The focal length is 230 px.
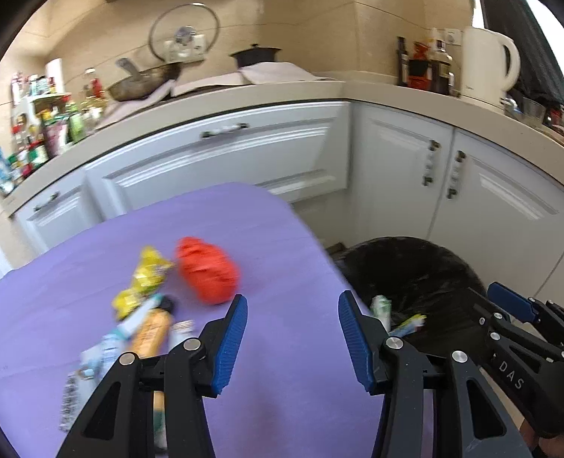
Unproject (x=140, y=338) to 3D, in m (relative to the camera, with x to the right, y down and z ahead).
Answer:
(-0.118, 0.087, 0.147)

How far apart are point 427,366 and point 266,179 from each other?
632mm

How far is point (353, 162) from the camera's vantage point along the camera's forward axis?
0.75 meters

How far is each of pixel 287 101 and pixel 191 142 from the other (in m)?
0.28

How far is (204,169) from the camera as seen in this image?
56.1 cm

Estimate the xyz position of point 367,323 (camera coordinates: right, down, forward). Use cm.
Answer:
(3.6, 3.9, 8.6)

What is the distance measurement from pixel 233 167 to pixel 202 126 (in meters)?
0.14

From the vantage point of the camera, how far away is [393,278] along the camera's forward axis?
381mm

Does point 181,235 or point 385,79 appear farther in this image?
point 385,79

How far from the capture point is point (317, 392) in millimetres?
128

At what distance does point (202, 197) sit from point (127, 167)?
0.29 metres

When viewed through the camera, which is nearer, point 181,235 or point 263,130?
point 181,235

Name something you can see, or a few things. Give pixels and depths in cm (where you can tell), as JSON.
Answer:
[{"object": "white kettle", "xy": [486, 65]}, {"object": "wrappers", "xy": [139, 317], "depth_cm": 17.9}, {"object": "purple counter", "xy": [282, 403], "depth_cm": 12.3}]

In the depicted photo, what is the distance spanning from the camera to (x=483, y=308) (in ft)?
0.35

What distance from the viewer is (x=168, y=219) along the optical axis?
330 millimetres

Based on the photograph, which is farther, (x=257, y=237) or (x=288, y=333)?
(x=257, y=237)

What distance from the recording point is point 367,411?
0.11 m

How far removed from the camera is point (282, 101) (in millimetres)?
572
